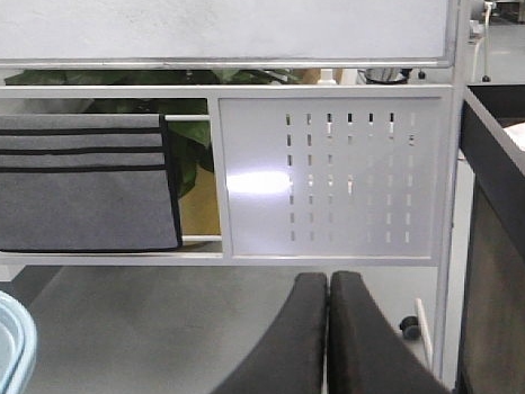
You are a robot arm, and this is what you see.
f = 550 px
Is the perforated panel at (330, 175) less wide than 90 centimeters? True or false?
true
To reach the grey fabric pocket at (78, 180), which way would the perforated panel at (330, 175) need to slide across the image, right or left?
left
